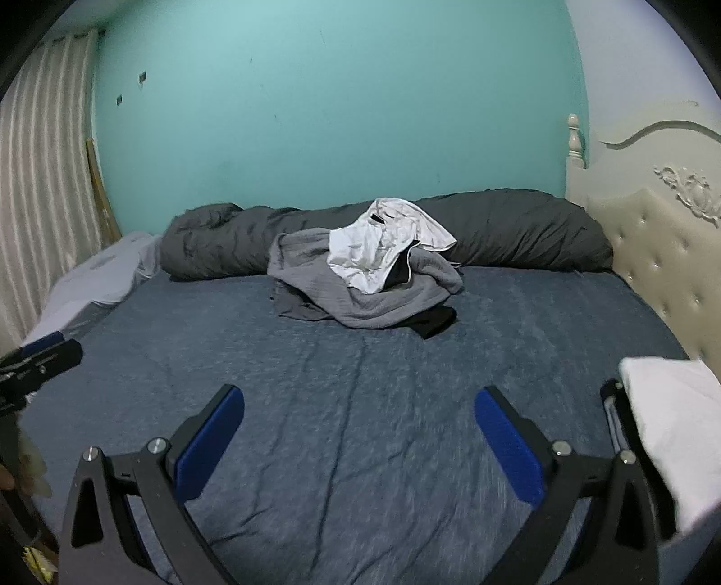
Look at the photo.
depth of pixel (280, 212) relative to pixel (581, 366), how much more
Use cm. Spell it out. Answer: Fifty-nine centimetres
is pixel (504, 96) more distant from the lens than pixel (261, 378)
Reply YES or NO. Answer: YES
Camera distance of pixel (349, 94), in cm? Spell it out. Answer: Eighty-nine centimetres
Of the two, pixel (188, 449) and pixel (198, 130), which one is farther back? Answer: Pixel (198, 130)
what's the real distance pixel (349, 94) to pixel (188, 449)
Use cm. Spell it out. Answer: One hundred twenty-five centimetres
What's the distance between pixel (261, 378) and pixel (504, 96), in cm? Spell it out. Answer: One hundred thirty-two centimetres
